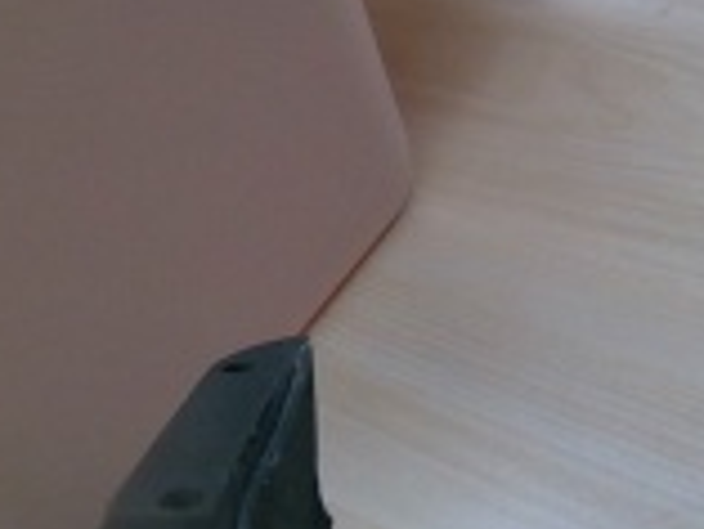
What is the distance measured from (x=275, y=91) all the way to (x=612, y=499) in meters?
0.113

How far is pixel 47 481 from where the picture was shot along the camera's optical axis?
0.203 meters

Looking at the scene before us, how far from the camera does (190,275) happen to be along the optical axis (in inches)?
8.52

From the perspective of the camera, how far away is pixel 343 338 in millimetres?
246

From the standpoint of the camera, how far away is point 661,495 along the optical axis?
0.624ft

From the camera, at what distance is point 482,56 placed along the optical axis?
30.0 cm

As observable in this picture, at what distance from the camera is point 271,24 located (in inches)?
8.35

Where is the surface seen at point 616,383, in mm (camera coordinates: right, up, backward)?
(59, -26, -211)

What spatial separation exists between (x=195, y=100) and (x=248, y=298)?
0.163ft

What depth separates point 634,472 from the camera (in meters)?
0.196

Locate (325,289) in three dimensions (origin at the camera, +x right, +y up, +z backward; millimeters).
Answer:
(-6, -7, -251)

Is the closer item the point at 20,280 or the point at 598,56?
the point at 20,280

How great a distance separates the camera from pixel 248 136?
21.7cm

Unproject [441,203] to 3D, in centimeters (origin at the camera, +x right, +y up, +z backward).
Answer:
(2.5, 1.6, -26.6)

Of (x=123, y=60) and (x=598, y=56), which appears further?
(x=598, y=56)

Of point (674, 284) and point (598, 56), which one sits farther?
point (598, 56)

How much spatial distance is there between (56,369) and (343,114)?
89 millimetres

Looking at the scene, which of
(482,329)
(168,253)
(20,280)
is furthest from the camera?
(482,329)

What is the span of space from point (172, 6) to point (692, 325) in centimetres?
12.8

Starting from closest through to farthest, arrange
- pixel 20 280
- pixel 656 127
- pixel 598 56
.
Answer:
pixel 20 280
pixel 656 127
pixel 598 56

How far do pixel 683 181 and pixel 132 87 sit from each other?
0.442 ft

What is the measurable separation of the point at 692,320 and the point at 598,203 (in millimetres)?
45

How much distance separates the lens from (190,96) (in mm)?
203
